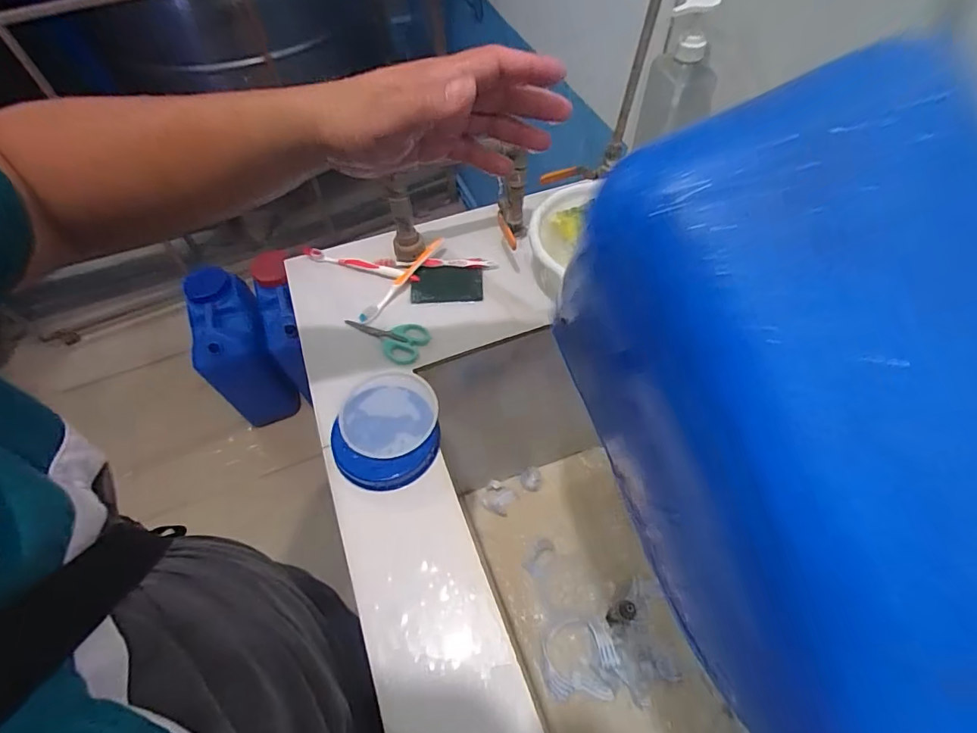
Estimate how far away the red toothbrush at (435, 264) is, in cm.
70.4
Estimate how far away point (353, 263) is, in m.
0.71
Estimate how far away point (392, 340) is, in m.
0.64
